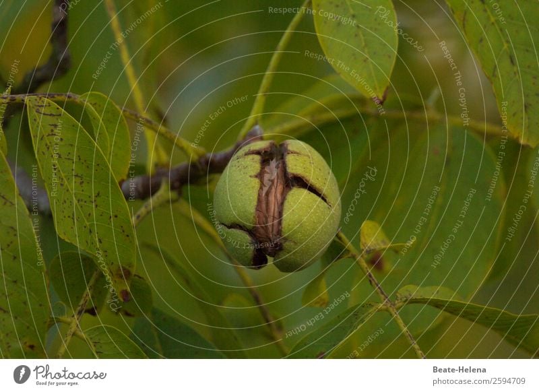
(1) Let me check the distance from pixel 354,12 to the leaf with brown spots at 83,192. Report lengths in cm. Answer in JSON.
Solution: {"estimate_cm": 12.1}
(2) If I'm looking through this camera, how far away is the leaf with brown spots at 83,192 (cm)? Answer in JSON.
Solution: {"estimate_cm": 34.9}
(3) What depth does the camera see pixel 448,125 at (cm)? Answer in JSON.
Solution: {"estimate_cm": 42.8}
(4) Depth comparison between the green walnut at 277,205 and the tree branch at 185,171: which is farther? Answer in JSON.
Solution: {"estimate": "tree branch"}
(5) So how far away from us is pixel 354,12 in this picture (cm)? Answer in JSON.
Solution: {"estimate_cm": 36.0}
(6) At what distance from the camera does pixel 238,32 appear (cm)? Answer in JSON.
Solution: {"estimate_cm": 44.4}
